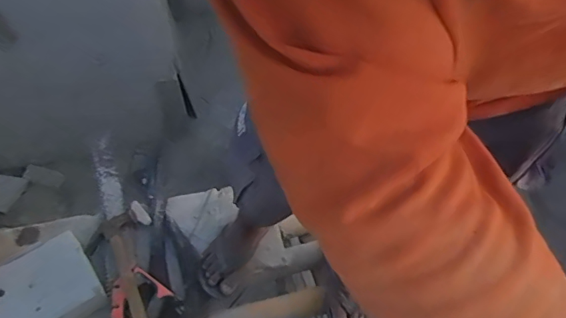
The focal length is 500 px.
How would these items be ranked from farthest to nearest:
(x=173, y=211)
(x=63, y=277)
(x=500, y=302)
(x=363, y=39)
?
(x=173, y=211) > (x=63, y=277) > (x=500, y=302) > (x=363, y=39)

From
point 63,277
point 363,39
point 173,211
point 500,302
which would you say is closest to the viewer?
point 363,39

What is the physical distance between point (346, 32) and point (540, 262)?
12.6cm

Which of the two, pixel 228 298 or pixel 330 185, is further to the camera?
pixel 228 298

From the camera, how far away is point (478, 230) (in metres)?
0.201

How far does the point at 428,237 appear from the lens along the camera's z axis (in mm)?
195

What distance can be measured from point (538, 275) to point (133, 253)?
101.9cm

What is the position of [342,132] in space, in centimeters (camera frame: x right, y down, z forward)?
(2.2, -1.0, 18.8)

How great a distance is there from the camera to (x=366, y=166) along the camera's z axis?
0.630 feet

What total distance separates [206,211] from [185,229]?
0.214ft

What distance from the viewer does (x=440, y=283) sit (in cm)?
19.5

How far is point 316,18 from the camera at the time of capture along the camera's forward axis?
0.574ft

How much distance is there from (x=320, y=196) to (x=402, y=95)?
5.1cm

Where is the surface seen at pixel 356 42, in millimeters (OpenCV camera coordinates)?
(26, -41, 176)

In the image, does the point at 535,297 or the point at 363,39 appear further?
the point at 535,297

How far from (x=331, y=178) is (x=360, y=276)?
4.4 cm

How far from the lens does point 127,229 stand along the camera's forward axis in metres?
1.139

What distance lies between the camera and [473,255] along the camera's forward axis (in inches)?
7.76

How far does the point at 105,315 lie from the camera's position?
1.087 metres

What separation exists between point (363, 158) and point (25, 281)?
41.37 inches

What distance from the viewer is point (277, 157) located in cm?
20.7

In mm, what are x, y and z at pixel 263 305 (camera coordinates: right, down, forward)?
(-44, 326, 1112)

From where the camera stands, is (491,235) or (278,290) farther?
(278,290)
